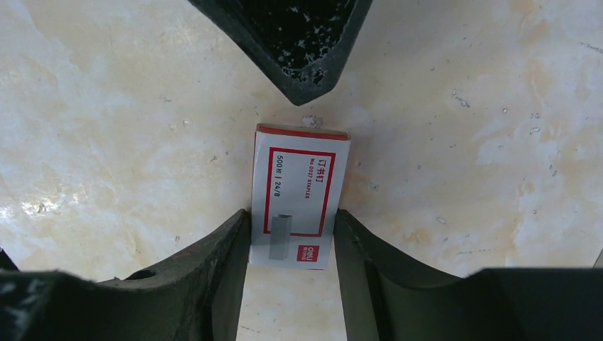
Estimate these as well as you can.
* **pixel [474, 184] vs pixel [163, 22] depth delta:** 36 mm
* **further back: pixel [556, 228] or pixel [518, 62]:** Pixel [556, 228]
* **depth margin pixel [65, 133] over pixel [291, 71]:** 56 mm
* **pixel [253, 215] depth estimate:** 137 mm
